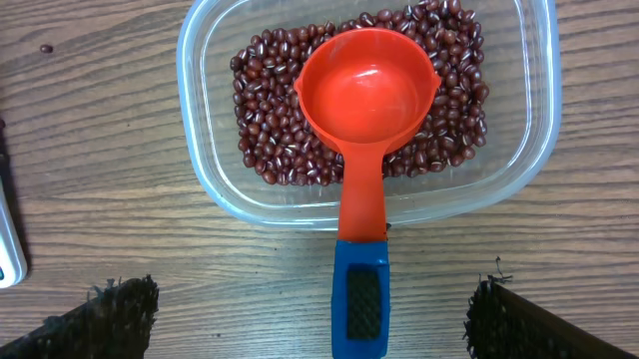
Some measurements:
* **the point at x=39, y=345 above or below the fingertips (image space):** below
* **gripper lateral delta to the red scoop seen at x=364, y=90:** right 2.4 cm
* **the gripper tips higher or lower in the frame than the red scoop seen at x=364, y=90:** lower
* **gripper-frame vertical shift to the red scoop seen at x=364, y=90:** up 4.3 cm
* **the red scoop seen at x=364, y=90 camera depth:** 16.7 cm
